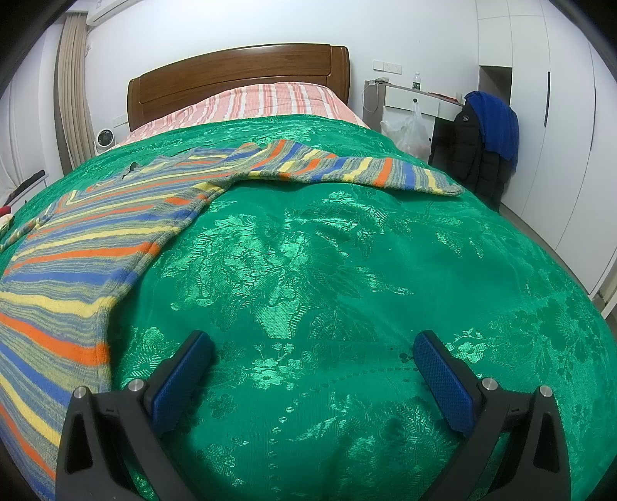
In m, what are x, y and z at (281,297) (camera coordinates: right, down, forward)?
(-0.015, 0.016, 0.116)

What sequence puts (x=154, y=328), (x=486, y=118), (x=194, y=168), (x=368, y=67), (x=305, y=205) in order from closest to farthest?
(x=154, y=328)
(x=305, y=205)
(x=194, y=168)
(x=486, y=118)
(x=368, y=67)

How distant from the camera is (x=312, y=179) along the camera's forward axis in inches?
8.74

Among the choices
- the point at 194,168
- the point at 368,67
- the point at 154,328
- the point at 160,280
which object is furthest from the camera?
the point at 368,67

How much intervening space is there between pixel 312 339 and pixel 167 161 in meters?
0.422

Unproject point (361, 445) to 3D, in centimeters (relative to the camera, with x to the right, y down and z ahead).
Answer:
(1.7, 6.2, 6.3)

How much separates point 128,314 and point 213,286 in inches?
2.08

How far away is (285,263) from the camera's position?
0.444 feet

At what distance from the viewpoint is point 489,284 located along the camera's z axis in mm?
118

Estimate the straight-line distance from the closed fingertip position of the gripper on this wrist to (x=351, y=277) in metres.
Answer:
0.036

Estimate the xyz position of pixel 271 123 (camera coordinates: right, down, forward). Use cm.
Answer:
(-12.9, -45.1, 65.5)

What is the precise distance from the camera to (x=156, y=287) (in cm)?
11.5

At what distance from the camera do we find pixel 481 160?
4.315ft

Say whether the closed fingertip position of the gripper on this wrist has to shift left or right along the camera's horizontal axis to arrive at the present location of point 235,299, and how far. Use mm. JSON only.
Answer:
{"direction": "left", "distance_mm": 39}

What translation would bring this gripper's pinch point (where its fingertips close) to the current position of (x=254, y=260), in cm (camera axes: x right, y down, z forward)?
(-3.5, -3.9, 0.8)

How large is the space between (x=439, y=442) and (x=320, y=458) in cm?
4.4

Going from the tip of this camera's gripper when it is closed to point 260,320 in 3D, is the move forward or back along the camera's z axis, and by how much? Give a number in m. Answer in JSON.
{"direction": "back", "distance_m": 0.024}

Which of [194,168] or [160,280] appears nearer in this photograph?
[160,280]

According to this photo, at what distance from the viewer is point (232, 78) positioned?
4.197ft

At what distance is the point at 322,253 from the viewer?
0.143m

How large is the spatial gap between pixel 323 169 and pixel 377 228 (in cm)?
12.8

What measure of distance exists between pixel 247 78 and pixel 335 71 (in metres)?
0.657

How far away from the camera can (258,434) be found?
2.59 inches

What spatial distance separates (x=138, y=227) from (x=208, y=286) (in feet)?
0.340

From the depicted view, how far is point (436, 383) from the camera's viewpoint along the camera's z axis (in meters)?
0.071

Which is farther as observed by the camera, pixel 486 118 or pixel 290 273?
pixel 486 118

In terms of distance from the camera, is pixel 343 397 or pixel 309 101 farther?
pixel 309 101
